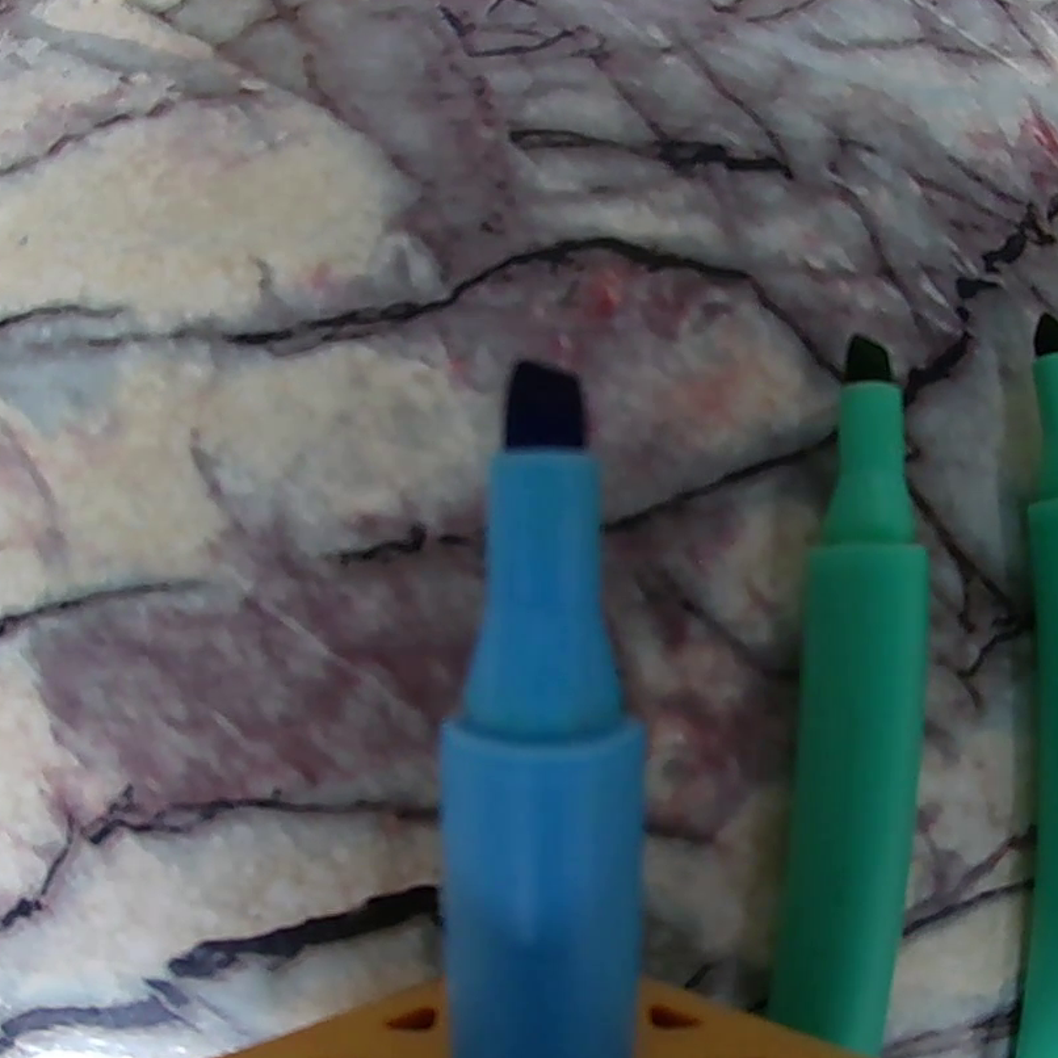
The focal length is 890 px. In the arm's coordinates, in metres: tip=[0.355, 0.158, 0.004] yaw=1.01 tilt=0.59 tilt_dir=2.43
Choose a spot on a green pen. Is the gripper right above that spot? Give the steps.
Green pen: at (868, 574)
Where the gripper would land: (568, 943)
Gap right in the image: about 0.033 m
Gap up in the image: about 0.041 m
Image right, in the arm's axes = (cos(yaw), sin(yaw)) = (cos(1.01), sin(1.01)) = (0.532, 0.847)
Image up, in the arm's axes = (-sin(yaw), cos(yaw)) = (-0.847, 0.532)
Move = gap right * image right + gap up * image up = 0.033 * (0.532, 0.847) + 0.041 * (-0.847, 0.532) = (-0.017, 0.050) m
New position = tip + move = (0.355, 0.158) + (-0.017, 0.050) = (0.338, 0.208) m
Length of the move = sqrt((-0.017)^2 + 0.050^2) = 0.053 m
Lined up (within 0.02 m)? 0.053 >= 0.02, so no
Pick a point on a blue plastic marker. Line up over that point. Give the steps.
Blue plastic marker: at (541, 760)
Where the gripper would land: (568, 943)
Gap right in the image: about -0.006 m
Gap up in the image: about 0.028 m
Image right, in the arm's axes = (cos(yaw), sin(yaw)) = (cos(1.01), sin(1.01)) = (0.532, 0.847)
Image up, in the arm's axes = (-sin(yaw), cos(yaw)) = (-0.847, 0.532)
Move = gap right * image right + gap up * image up = -0.006 * (0.532, 0.847) + 0.028 * (-0.847, 0.532) = (-0.027, 0.010) m
New position = tip + move = (0.355, 0.158) + (-0.027, 0.010) = (0.328, 0.168) m
Length of the move = sqrt((-0.027)^2 + 0.010^2) = 0.029 m
Already lined up (within 0.02 m)? 0.029 >= 0.02, so no
